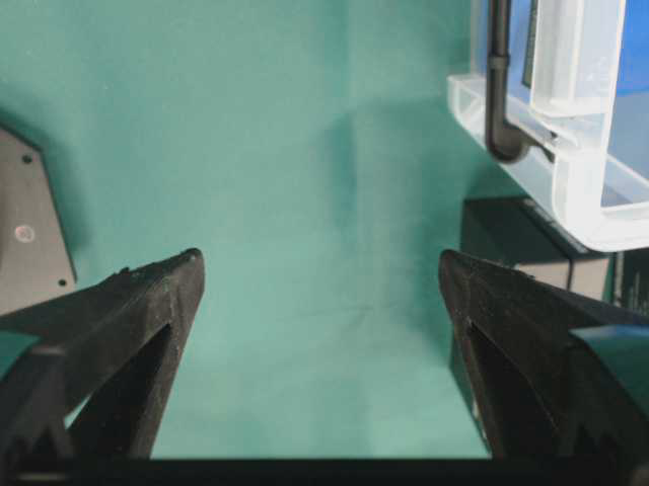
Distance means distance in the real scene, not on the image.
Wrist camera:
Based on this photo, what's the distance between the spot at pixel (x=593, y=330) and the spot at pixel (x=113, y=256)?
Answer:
They're about 35.2 cm apart.
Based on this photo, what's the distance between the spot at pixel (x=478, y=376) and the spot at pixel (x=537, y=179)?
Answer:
They're about 18.4 cm apart.
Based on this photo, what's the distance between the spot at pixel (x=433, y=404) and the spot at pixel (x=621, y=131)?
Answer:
They're about 24.1 cm apart.
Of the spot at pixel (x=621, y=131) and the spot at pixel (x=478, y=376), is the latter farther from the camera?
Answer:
no
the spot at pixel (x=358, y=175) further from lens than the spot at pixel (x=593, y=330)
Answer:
yes
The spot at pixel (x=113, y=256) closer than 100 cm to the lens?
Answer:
yes
